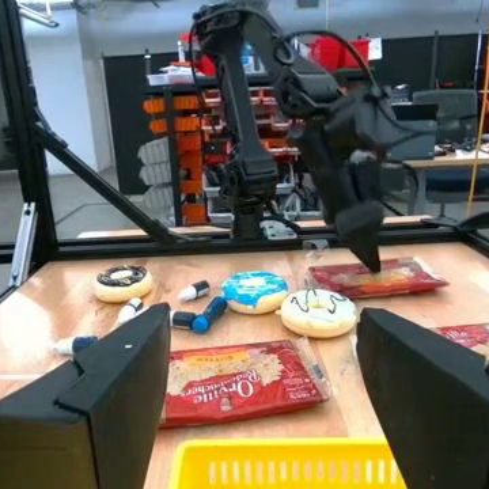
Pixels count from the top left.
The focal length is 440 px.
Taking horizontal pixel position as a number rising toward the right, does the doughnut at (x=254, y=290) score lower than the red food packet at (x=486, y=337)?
yes
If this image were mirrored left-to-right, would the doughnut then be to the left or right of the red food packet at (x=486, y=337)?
right
